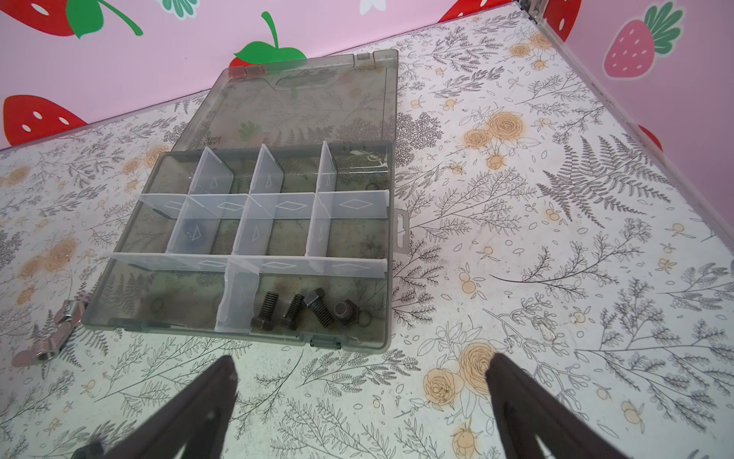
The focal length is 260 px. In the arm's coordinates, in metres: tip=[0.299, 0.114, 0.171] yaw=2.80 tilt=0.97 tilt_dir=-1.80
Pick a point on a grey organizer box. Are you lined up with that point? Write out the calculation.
Grey organizer box: pixel (281, 220)
Spot straight below the gripper: (389, 371)
Gap right in the picture ≈ -0.123 m
Gap up in the picture ≈ 0.154 m
Picture right, in the arm's axes = (cos(yaw), sin(yaw)) = (cos(2.80), sin(2.80)) = (-0.942, 0.335)
Picture up, in the arm's axes = (-sin(yaw), cos(yaw)) = (-0.335, -0.942)
Move = gap right × picture right + gap up × picture up = -0.123 × (-0.942, 0.335) + 0.154 × (-0.335, -0.942) = (0.064, -0.186) m
Goal = tip + move = (0.299, 0.114) + (0.064, -0.186) = (0.363, -0.072) m
Distance to move = √(0.064² + (-0.186)²) = 0.197 m
Lined up (within 0.02 m)? 0.197 ≥ 0.02, so no
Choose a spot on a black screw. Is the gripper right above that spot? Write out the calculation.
Black screw: pixel (294, 310)
Spot straight below the gripper: (389, 371)
Gap right in the picture ≈ -0.091 m
Gap up in the picture ≈ 0.052 m
Picture right, in the arm's axes = (cos(yaw), sin(yaw)) = (cos(2.80), sin(2.80)) = (-0.942, 0.335)
Picture up, in the arm's axes = (-sin(yaw), cos(yaw)) = (-0.335, -0.942)
Move = gap right × picture right + gap up × picture up = -0.091 × (-0.942, 0.335) + 0.052 × (-0.335, -0.942) = (0.068, -0.079) m
Goal = tip + move = (0.299, 0.114) + (0.068, -0.079) = (0.367, 0.035) m
Distance to move = √(0.068² + (-0.079)²) = 0.104 m
Lined up (within 0.02 m)? 0.104 ≥ 0.02, so no
